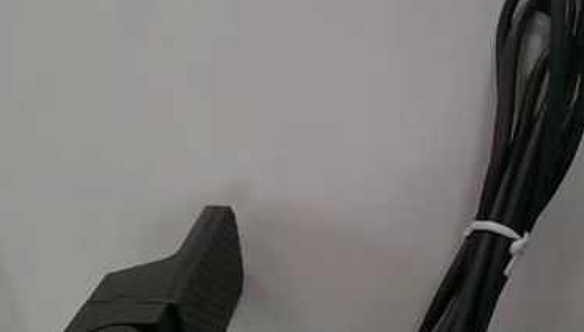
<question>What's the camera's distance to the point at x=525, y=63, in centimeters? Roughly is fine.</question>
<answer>16</answer>
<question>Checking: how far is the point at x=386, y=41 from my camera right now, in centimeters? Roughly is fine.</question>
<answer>17</answer>
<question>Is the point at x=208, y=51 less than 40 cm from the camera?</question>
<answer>yes</answer>
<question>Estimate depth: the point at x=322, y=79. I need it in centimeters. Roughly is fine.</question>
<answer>17</answer>
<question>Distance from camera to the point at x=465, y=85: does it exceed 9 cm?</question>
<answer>yes</answer>
